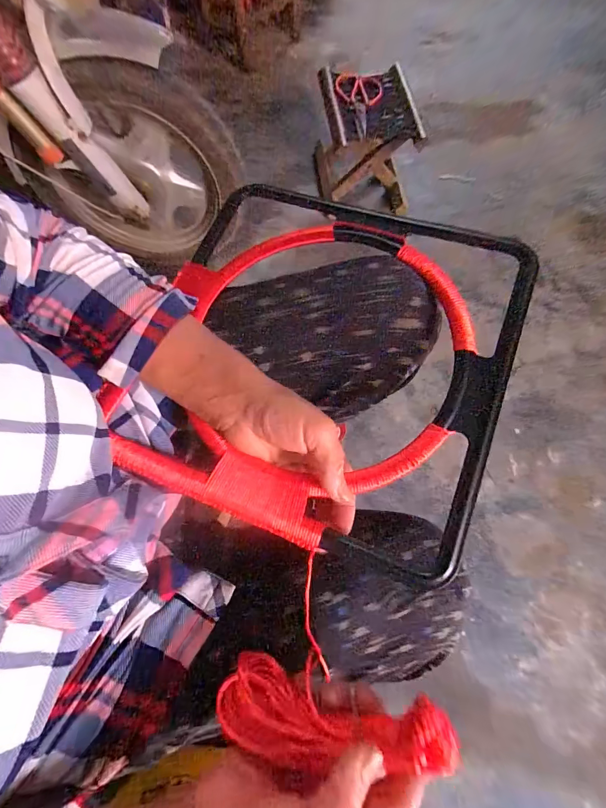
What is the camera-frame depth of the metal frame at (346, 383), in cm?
32.2
